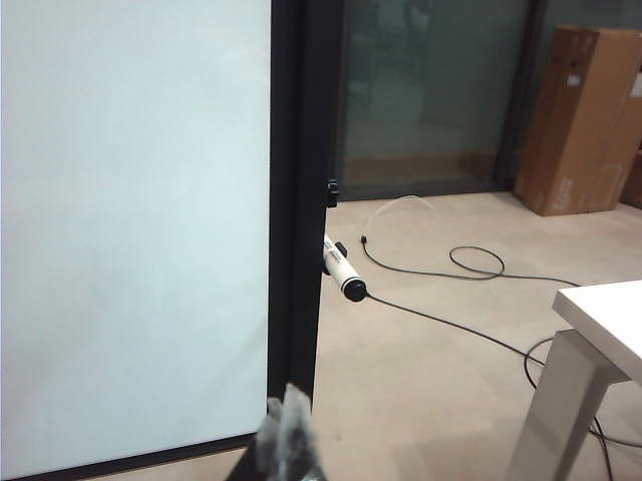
The pen seen at (344, 271) vs the point at (327, 439): is the first one nearer the camera?
=> yes
Find out if the white table seen at (602, 312) is farther than 39 inches from the camera
=> no
Looking at this photo, what's the depth of the point at (76, 77)?
=> about 9 inches
